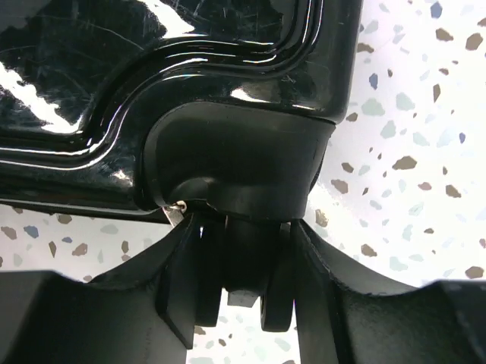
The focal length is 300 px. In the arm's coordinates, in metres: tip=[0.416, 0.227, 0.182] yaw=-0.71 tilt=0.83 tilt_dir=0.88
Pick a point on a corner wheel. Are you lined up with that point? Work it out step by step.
Corner wheel: at (247, 258)
Where the gripper would land if it went straight down: (246, 222)
Gap right in the image ≈ 0.001 m
Gap up in the image ≈ -0.011 m
Image right, in the arm's axes = (cos(yaw), sin(yaw)) = (cos(-0.71), sin(-0.71)) = (0.758, -0.652)
Image up, in the arm's axes = (-sin(yaw), cos(yaw)) = (0.652, 0.758)
Move = gap right × image right + gap up × image up = 0.001 × (0.758, -0.652) + (-0.011) × (0.652, 0.758) = (-0.006, -0.009) m
Goal = tip + move = (0.416, 0.227) + (-0.006, -0.009) = (0.410, 0.218) m
Distance to move = √((-0.006)² + (-0.009)²) = 0.011 m
Lined up (within 0.02 m)? 0.011 < 0.02, so yes
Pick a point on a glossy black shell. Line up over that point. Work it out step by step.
Glossy black shell: at (190, 68)
Where the gripper would land if it went straight down: (246, 222)
Gap right in the image ≈ -0.018 m
Gap up in the image ≈ 0.059 m
Image right, in the arm's axes = (cos(yaw), sin(yaw)) = (cos(-0.71), sin(-0.71)) = (0.758, -0.652)
Image up, in the arm's axes = (-sin(yaw), cos(yaw)) = (0.652, 0.758)
Move = gap right × image right + gap up × image up = -0.018 × (0.758, -0.652) + 0.059 × (0.652, 0.758) = (0.025, 0.056) m
Goal = tip + move = (0.416, 0.227) + (0.025, 0.056) = (0.441, 0.283) m
Distance to move = √(0.025² + 0.056²) = 0.061 m
Lined up already (within 0.02 m)? 0.061 ≥ 0.02, so no
